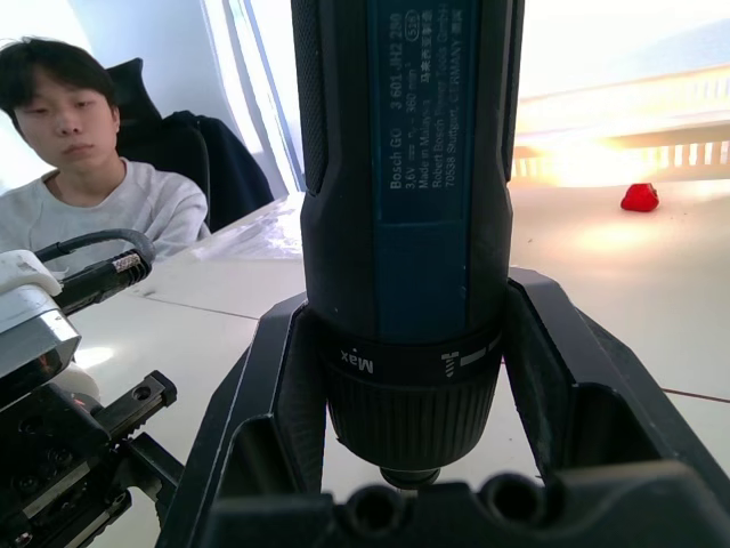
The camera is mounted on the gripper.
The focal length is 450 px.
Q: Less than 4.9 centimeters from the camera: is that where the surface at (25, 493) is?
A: no
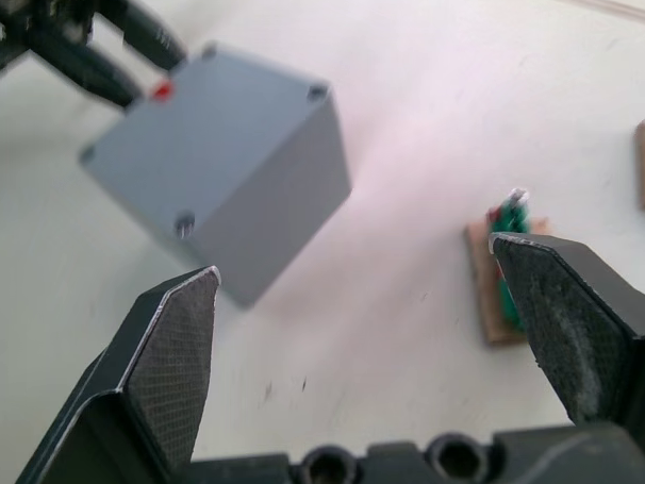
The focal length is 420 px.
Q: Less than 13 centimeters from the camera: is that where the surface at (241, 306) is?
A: no
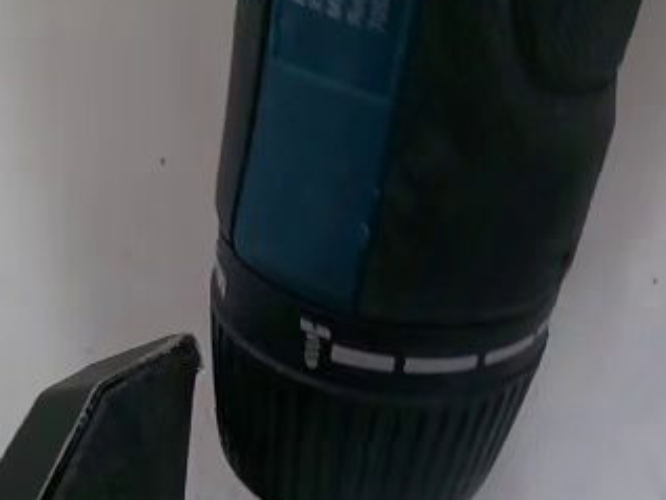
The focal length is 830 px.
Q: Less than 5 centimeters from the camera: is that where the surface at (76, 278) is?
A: no
